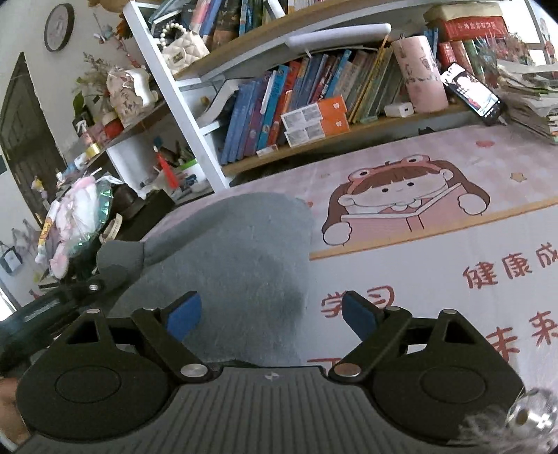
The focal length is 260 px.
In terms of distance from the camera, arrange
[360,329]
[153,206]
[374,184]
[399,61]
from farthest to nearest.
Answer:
[153,206] > [399,61] > [374,184] > [360,329]

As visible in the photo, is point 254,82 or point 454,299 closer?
point 454,299

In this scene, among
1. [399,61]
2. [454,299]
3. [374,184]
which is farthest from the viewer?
[399,61]

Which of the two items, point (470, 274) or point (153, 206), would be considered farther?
point (153, 206)

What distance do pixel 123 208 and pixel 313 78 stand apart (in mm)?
607

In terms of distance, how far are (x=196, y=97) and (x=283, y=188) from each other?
1.410 ft

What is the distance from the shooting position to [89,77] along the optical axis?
2.172 feet

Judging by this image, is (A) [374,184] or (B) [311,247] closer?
(B) [311,247]

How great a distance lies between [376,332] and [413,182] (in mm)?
299

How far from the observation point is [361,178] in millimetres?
383

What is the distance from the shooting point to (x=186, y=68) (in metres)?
0.517

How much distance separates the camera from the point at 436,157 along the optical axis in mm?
335

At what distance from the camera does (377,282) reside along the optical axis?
200 millimetres

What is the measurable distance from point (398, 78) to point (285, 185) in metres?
0.365

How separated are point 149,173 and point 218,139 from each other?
38.5 cm

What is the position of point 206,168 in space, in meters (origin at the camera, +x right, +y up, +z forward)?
(-0.160, 0.163, 0.638)

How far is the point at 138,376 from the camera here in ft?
0.162

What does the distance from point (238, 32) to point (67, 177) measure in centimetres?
94.6

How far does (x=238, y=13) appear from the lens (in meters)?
0.470

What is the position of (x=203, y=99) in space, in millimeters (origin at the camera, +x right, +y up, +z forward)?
(-199, 403, 699)

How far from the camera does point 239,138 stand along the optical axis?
661 mm

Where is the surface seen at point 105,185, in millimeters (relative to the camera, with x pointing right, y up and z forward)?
(-480, 137, 645)

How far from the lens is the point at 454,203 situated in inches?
9.08
